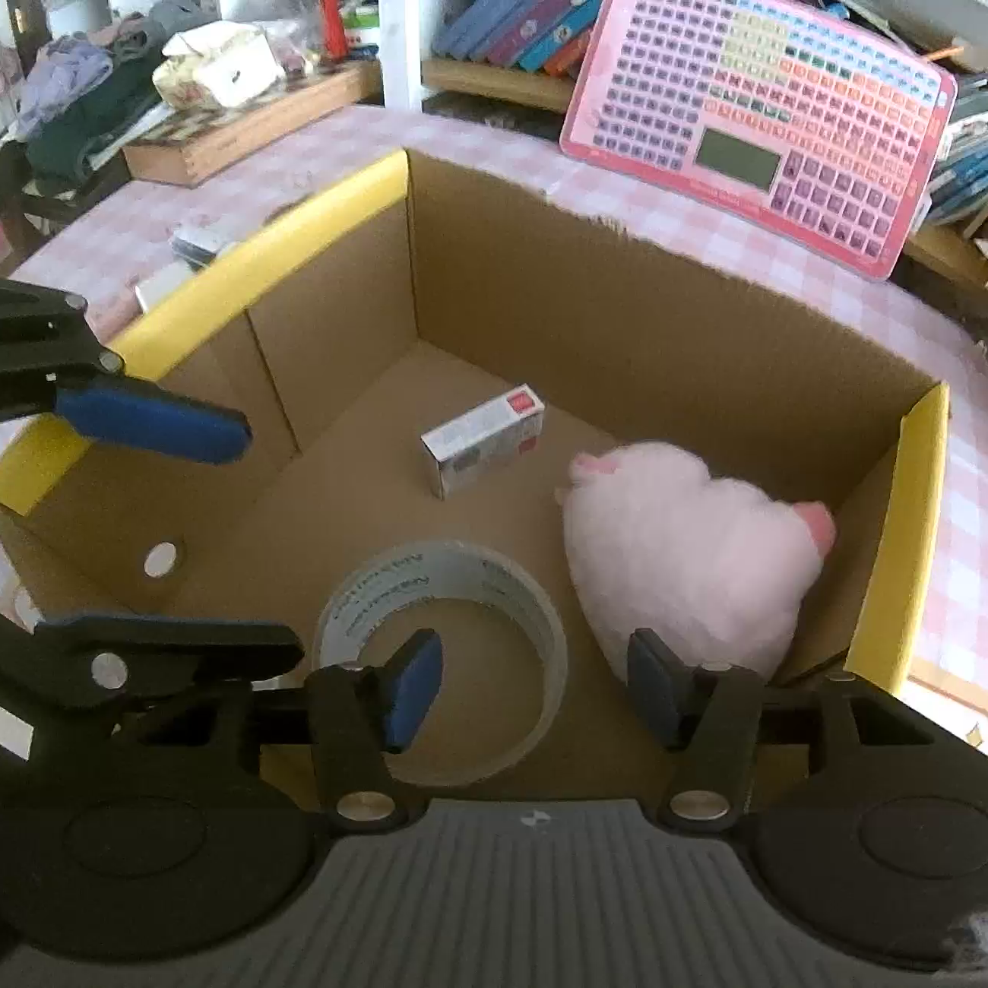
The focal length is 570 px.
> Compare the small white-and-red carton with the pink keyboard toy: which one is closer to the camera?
The closer one is the small white-and-red carton.
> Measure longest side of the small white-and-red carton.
It's about 5.7 cm long.
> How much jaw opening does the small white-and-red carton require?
Somewhere near 2.5 cm.
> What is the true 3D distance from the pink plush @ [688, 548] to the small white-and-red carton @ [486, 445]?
roughly 10.3 cm
